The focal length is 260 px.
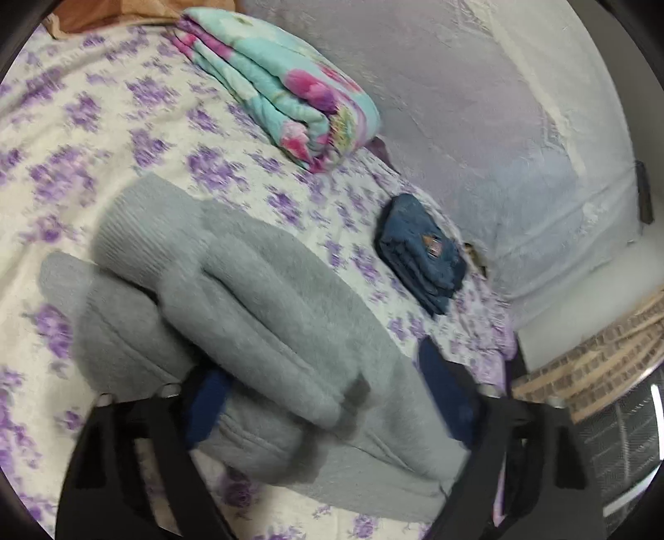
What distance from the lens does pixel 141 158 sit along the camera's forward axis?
0.529 feet

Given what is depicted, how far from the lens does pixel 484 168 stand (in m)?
0.624

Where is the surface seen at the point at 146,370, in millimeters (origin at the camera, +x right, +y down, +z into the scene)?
(-79, 42, 83)

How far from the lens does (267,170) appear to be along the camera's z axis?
0.954 feet

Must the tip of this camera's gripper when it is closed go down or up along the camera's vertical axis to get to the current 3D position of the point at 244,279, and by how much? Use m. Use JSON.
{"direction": "up", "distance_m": 0.032}

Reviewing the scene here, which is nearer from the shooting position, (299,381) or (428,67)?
(299,381)

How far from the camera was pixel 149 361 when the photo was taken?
8.5 centimetres

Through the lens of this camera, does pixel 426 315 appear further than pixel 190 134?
Yes

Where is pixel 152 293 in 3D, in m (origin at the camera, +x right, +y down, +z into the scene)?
(-0.074, 0.009, 0.088)

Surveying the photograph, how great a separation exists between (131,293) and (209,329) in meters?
0.042

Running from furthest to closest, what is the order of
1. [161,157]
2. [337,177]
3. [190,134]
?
1. [337,177]
2. [190,134]
3. [161,157]

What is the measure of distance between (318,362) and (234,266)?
5.9 cm

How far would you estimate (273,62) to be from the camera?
284 mm

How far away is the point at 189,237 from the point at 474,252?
0.880 metres

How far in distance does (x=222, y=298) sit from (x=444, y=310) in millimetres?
522

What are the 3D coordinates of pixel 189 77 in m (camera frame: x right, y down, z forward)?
(-0.199, -0.279, 0.241)

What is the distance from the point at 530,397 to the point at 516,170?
2.559 ft

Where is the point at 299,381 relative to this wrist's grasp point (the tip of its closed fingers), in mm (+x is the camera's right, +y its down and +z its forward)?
(-13, 12, -27)

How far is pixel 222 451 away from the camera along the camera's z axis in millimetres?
109

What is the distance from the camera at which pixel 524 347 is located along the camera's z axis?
898 millimetres

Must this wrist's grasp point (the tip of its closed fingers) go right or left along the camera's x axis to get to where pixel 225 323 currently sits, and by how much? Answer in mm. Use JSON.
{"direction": "left", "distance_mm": 38}

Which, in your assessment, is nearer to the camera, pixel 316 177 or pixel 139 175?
pixel 139 175

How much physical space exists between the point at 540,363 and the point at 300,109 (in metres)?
1.279

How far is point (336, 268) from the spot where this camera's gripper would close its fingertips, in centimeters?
20.5

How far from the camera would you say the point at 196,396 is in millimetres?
69

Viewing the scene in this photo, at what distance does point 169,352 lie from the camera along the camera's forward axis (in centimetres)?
8.9

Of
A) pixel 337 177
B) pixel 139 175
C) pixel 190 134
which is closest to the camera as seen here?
pixel 139 175
